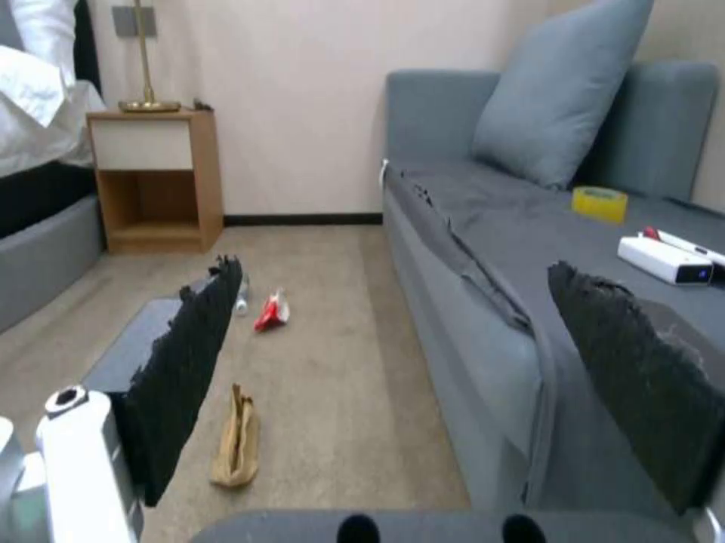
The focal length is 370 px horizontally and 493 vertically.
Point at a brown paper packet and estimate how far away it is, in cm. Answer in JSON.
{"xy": [235, 466], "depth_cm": 68.3}
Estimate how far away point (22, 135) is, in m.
1.133
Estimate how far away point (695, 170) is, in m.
1.034
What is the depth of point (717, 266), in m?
0.589
